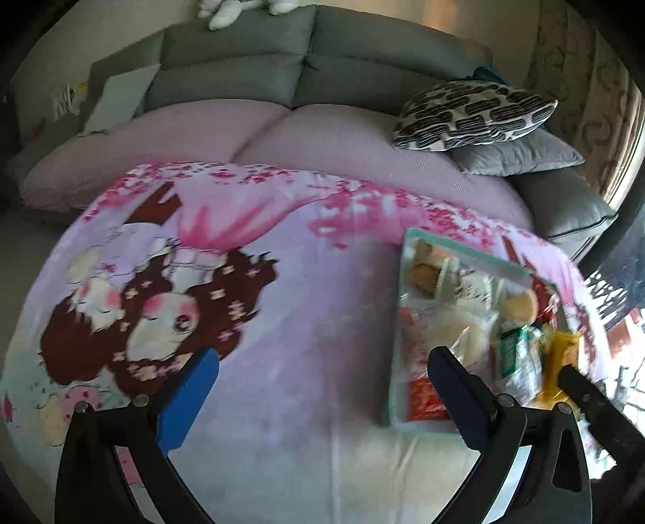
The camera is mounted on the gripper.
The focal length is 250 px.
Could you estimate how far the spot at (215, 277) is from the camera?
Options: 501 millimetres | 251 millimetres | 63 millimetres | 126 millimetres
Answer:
251 millimetres
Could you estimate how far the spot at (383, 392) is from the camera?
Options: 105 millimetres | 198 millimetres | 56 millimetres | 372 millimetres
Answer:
198 millimetres
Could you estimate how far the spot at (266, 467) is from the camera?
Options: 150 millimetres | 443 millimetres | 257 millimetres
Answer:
150 millimetres
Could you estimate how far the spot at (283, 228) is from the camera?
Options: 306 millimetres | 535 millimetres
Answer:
306 millimetres
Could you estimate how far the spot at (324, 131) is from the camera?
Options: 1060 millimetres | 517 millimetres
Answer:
517 millimetres
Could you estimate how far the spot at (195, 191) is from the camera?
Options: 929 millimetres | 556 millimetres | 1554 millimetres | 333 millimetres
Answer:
333 millimetres
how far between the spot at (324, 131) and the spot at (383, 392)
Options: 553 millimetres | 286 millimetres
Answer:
553 millimetres
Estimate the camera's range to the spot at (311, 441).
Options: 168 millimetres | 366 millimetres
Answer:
168 millimetres
